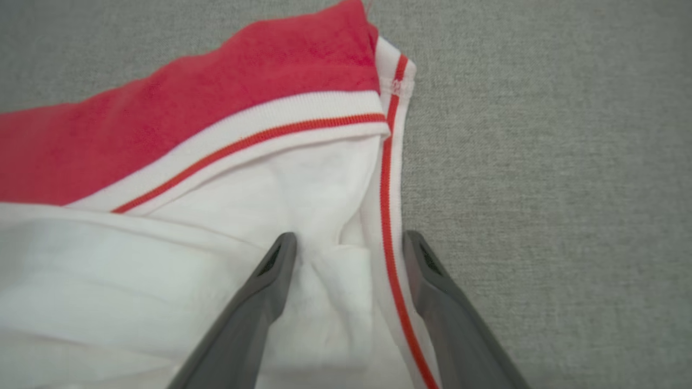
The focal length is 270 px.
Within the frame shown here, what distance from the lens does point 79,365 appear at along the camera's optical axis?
92mm

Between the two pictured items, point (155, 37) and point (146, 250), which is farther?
point (155, 37)

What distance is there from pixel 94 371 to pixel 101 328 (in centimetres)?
1.6

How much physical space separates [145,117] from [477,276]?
0.143 meters

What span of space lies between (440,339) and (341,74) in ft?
0.315

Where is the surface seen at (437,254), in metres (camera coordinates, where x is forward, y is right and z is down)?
(0.097, 0.034, 0.022)

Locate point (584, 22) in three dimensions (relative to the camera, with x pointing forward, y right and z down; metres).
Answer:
(0.125, 0.118, -0.084)

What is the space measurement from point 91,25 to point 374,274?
0.199 metres

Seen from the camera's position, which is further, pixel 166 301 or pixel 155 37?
pixel 155 37

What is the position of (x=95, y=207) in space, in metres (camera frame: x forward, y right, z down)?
(0.105, -0.101, 0.006)

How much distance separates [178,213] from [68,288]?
0.051 meters

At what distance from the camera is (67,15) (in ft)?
0.475

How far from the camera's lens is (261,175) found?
0.103m

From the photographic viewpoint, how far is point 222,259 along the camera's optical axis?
0.099 meters

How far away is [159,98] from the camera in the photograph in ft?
0.353

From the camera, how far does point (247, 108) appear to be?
0.103m

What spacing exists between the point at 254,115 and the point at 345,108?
0.035 m

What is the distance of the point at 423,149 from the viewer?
108 millimetres

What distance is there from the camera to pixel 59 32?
14.0cm

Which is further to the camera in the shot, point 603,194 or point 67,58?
point 67,58

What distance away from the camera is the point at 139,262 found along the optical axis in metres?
0.099
